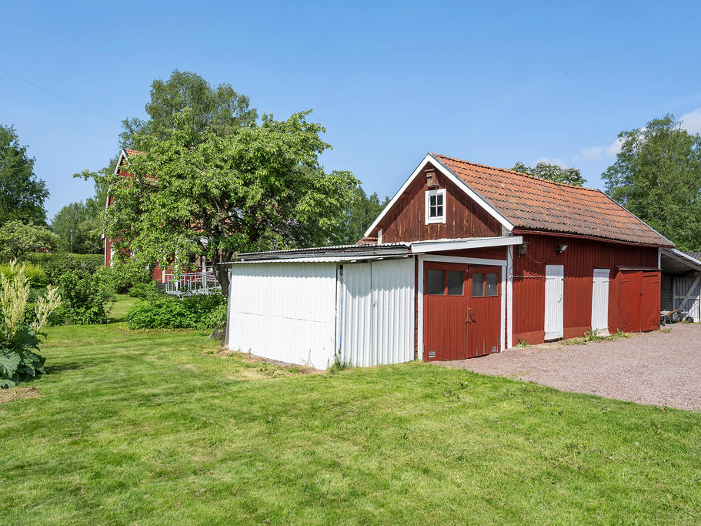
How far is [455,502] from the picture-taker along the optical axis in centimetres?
456

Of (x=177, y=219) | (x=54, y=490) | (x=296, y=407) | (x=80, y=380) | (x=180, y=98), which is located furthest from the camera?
(x=180, y=98)

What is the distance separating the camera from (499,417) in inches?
280

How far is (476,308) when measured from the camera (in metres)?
12.7

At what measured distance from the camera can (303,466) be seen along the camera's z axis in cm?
535

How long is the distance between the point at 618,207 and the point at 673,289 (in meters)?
5.65

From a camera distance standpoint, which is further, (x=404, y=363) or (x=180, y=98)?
(x=180, y=98)

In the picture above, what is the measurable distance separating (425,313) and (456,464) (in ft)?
19.8

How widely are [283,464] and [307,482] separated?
21.0 inches

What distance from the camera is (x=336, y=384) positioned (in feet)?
29.5

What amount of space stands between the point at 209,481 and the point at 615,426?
5296mm

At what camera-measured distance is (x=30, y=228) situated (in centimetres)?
3255

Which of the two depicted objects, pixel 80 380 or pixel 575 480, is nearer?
pixel 575 480

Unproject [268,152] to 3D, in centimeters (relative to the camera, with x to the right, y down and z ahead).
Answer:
(-282, -382, 1692)

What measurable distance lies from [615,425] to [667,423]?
77cm

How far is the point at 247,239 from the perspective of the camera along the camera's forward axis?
685 inches

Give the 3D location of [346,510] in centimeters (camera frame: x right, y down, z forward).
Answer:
(-4, 220, 438)

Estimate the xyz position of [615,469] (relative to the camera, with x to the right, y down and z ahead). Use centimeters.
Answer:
(285, 222, 534)

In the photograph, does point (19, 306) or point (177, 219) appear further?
point (177, 219)

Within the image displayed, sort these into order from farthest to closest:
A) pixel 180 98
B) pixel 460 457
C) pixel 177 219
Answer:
1. pixel 180 98
2. pixel 177 219
3. pixel 460 457

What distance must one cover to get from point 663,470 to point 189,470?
5057 mm

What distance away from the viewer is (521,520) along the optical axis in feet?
14.0

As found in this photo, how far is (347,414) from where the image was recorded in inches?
285
